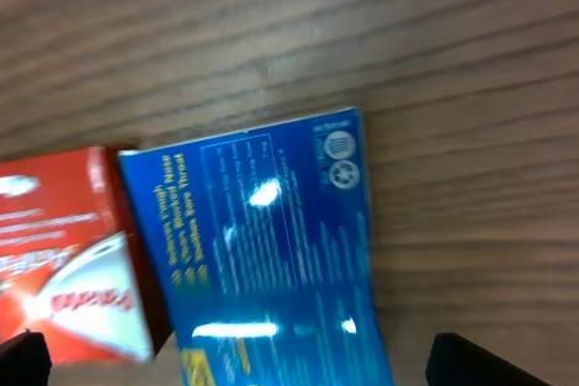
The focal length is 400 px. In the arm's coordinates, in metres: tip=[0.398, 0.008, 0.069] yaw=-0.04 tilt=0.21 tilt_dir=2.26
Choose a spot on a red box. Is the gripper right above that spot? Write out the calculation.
Red box: at (65, 278)
Spot straight below the gripper: (252, 271)
Gap right in the image: about -0.074 m
Gap up in the image: about -0.010 m
Image right, in the arm's axes = (cos(yaw), sin(yaw)) = (cos(-0.04), sin(-0.04)) = (0.999, -0.040)
Image up, in the arm's axes = (-sin(yaw), cos(yaw)) = (0.040, 0.999)
Move = gap right * image right + gap up * image up = -0.074 * (0.999, -0.040) + (-0.010) * (0.040, 0.999) = (-0.074, -0.007) m
Target = tip + move = (0.398, 0.008) + (-0.074, -0.007) = (0.324, 0.001) m
Distance to move = sqrt((-0.074)^2 + (-0.007)^2) = 0.074 m
Lined up (within 0.02 m)? 0.074 >= 0.02, so no
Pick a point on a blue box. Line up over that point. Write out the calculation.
Blue box: at (249, 196)
Spot straight below the gripper: (252, 271)
Gap right in the image: about -0.001 m
Gap up in the image: about 0.027 m
Image right, in the arm's axes = (cos(yaw), sin(yaw)) = (cos(-0.04), sin(-0.04)) = (0.999, -0.040)
Image up, in the arm's axes = (-sin(yaw), cos(yaw)) = (0.040, 0.999)
Move = gap right * image right + gap up * image up = -0.001 * (0.999, -0.040) + 0.027 * (0.040, 0.999) = (0.000, 0.027) m
Target = tip + move = (0.398, 0.008) + (0.000, 0.027) = (0.398, 0.035) m
Distance to move = sqrt(0.000^2 + 0.027^2) = 0.027 m
Already lined up (within 0.02 m)? 0.027 >= 0.02, so no
